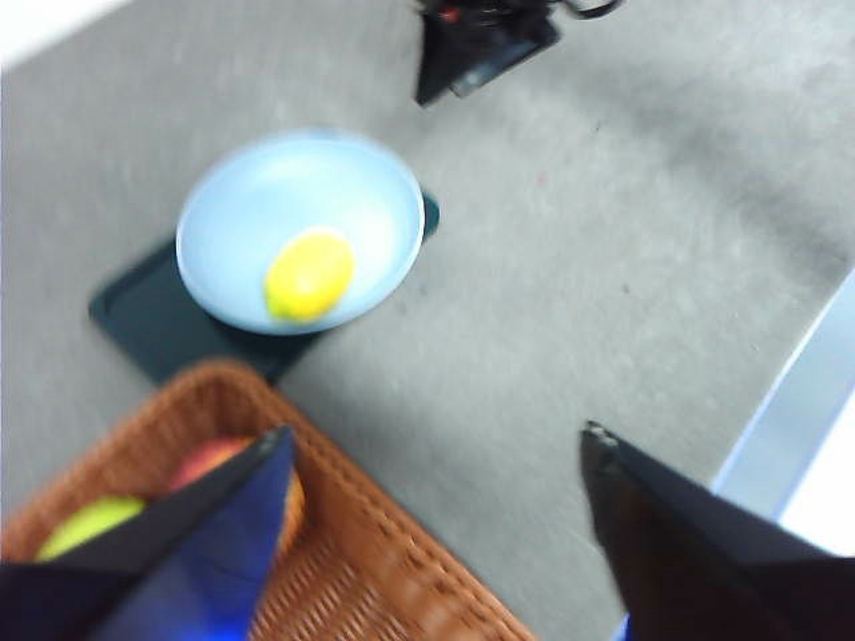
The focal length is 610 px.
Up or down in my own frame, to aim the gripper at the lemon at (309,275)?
down
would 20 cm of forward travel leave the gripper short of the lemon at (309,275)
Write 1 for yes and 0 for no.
1
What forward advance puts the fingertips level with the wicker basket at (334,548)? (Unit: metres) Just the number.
0.20
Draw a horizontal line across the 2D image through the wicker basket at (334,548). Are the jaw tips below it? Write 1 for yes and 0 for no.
0
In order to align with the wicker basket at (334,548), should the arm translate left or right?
left
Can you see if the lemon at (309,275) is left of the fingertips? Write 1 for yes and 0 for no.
1
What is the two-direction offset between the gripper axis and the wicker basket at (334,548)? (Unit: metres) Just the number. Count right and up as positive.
(-0.07, -0.20)
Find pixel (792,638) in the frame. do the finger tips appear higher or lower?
higher
